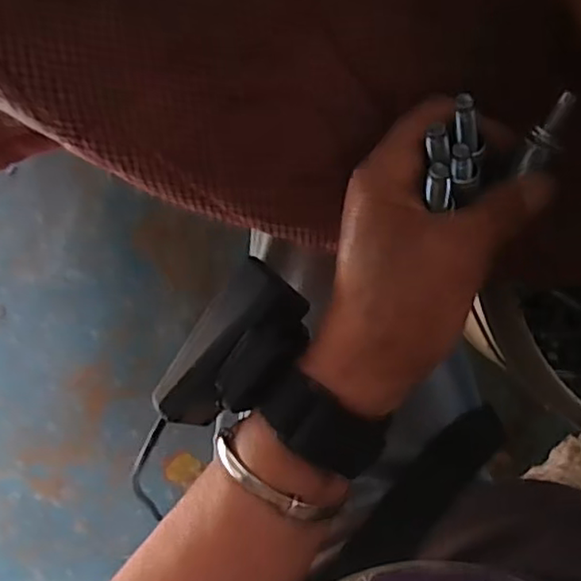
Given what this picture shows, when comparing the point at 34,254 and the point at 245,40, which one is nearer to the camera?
the point at 245,40

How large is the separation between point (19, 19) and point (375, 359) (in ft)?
0.582

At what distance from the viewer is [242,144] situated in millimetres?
273

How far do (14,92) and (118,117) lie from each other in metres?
0.035

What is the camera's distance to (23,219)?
0.779 m

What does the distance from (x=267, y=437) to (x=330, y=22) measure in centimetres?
16.7

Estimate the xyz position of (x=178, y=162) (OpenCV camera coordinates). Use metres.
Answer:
(-0.042, -0.051, 0.274)

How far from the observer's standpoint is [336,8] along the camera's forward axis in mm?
261

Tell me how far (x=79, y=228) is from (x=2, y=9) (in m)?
0.527

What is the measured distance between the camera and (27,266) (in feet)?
2.570

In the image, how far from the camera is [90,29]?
0.258 metres

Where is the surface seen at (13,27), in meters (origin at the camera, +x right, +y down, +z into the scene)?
(-0.095, -0.093, 0.256)

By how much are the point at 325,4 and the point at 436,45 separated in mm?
48

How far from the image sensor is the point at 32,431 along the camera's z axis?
78.1 cm

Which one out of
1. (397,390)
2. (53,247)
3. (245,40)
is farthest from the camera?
(53,247)

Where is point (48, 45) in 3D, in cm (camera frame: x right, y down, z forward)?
(-8.4, -8.8, 25.7)

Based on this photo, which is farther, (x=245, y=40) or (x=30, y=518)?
(x=30, y=518)

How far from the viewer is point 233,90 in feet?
0.877

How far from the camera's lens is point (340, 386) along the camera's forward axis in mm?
236

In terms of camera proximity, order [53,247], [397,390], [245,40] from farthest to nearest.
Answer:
[53,247] > [245,40] > [397,390]

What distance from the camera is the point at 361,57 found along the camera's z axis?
0.867 feet

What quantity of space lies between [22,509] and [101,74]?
663 millimetres

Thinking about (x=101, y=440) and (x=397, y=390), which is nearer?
(x=397, y=390)
